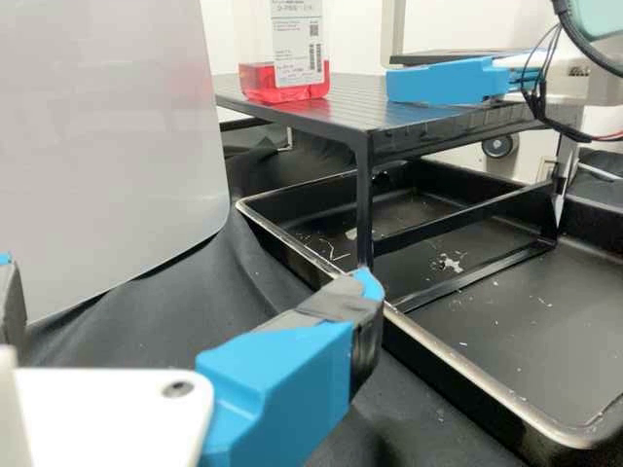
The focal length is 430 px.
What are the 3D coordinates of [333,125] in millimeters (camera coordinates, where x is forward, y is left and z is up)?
(305, -17, 77)

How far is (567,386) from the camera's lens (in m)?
0.28

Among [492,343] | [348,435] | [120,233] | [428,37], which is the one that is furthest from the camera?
[428,37]

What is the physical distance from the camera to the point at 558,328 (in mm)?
333

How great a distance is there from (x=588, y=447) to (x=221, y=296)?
27.7cm

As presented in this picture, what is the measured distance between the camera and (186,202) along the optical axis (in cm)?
44.3

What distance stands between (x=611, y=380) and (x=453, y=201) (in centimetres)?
31.0

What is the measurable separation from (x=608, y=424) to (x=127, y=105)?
38.8cm

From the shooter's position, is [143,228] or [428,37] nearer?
[143,228]

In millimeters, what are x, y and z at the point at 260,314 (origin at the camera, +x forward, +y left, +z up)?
(349, 39, -64)

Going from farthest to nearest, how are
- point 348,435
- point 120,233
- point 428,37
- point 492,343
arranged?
point 428,37 > point 120,233 > point 492,343 > point 348,435

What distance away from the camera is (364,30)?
1.03 meters

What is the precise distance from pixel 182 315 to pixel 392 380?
0.18m

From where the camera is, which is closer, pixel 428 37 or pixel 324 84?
pixel 324 84

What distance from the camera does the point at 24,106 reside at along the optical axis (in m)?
0.31

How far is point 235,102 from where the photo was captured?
45.7 centimetres

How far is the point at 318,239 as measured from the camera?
0.49 m

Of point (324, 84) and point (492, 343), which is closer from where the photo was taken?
point (492, 343)

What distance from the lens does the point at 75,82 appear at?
0.34 meters

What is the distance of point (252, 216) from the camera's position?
453 mm

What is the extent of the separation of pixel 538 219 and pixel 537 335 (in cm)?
18.5

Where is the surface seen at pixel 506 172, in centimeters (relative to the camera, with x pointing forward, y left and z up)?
(59.1, -26.6, 8.4)

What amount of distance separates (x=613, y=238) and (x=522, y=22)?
0.50 metres
